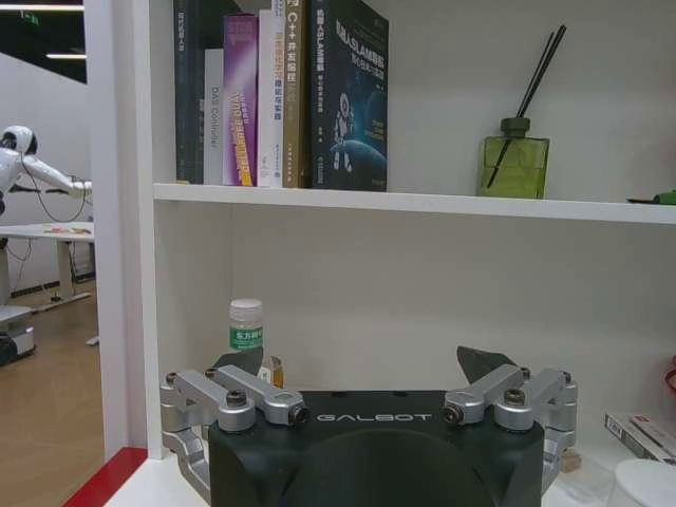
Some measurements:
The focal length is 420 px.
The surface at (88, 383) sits 220.5 centimeters from the camera.
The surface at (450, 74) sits 60.8 centimeters from the camera.
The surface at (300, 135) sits 46.5 centimeters from the camera.
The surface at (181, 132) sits 49.1 centimeters from the camera.
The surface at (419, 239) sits 65.4 centimeters from the camera.
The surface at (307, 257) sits 67.8 centimeters from the camera.
